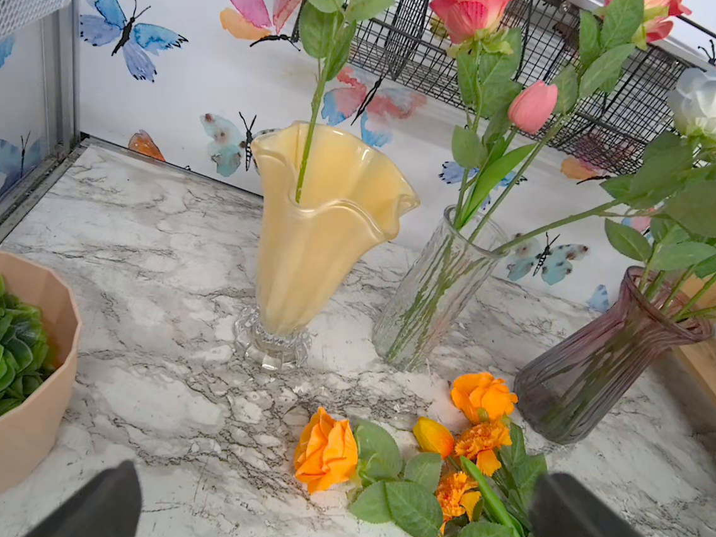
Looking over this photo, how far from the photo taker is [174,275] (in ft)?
1.61

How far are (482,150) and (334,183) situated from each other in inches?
5.96

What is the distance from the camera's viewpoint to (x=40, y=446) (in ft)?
0.94

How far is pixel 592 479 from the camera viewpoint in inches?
21.44

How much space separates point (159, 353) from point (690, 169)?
473mm

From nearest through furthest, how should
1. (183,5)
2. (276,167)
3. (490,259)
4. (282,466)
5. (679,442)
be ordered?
(276,167), (282,466), (490,259), (183,5), (679,442)

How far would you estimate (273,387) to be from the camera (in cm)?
44.9

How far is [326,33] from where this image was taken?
1.145ft

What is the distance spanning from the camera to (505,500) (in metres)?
0.45

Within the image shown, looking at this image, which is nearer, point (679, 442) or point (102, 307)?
point (102, 307)

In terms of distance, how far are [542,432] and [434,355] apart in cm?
15.1

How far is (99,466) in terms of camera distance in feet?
1.10

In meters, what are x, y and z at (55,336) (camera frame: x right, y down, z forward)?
(-0.232, 0.048, 0.314)

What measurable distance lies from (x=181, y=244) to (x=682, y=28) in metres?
0.72

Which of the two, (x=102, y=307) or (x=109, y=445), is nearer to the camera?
(x=109, y=445)

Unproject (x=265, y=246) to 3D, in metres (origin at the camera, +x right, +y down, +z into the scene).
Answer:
(-0.083, -0.019, 0.374)

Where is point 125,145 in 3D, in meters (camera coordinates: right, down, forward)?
(-0.363, -0.180, 0.632)

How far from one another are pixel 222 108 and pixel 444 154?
1.129 feet

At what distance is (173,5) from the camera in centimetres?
51.5

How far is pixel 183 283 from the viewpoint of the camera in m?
0.49

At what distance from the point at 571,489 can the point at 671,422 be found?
761 millimetres

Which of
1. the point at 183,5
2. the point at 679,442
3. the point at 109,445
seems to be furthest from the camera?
the point at 679,442

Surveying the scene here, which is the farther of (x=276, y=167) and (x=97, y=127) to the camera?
(x=97, y=127)
